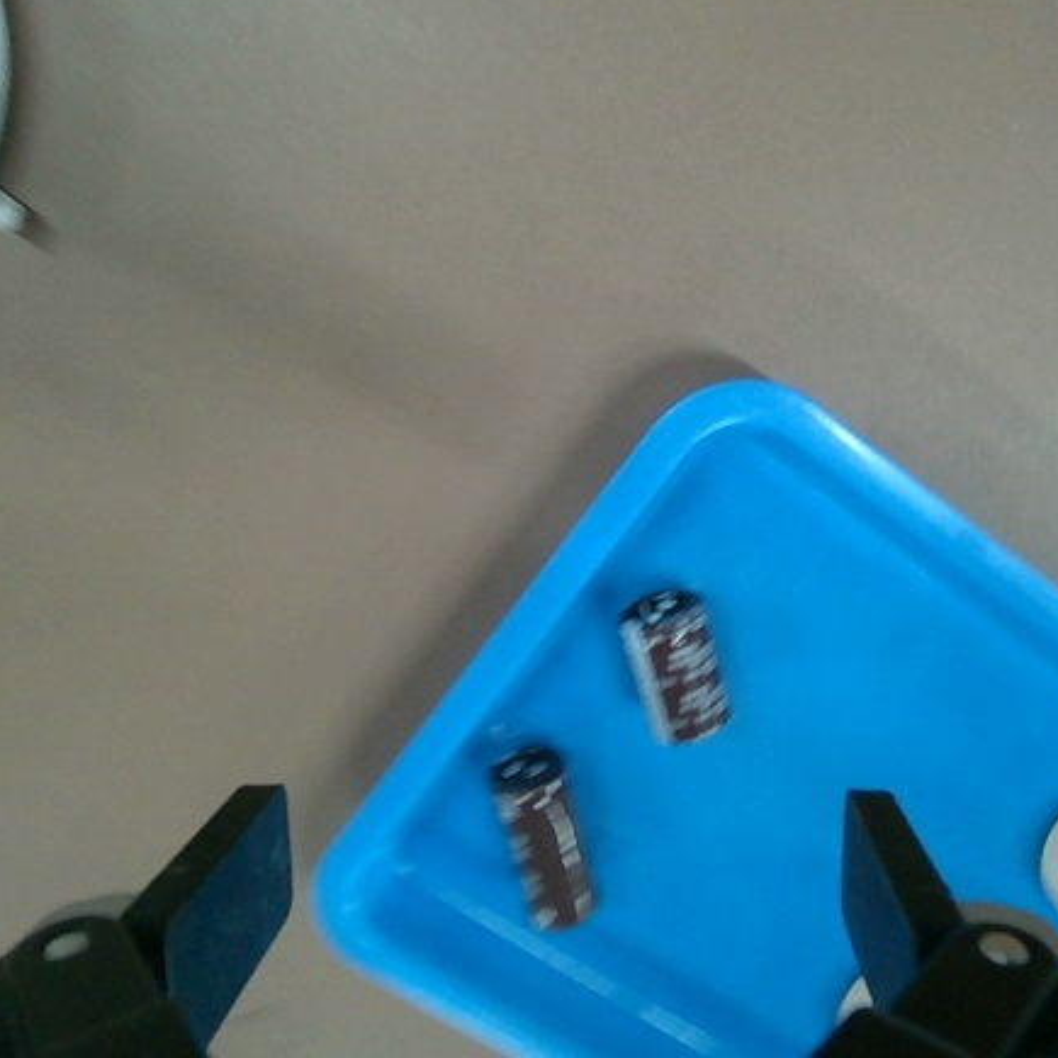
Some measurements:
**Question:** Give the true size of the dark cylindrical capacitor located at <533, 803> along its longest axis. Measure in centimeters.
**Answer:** 6.6 centimetres

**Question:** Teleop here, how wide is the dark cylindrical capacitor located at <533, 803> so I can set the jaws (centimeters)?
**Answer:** 2.3 centimetres

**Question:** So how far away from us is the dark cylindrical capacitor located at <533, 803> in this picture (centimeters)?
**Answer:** 33.0 centimetres

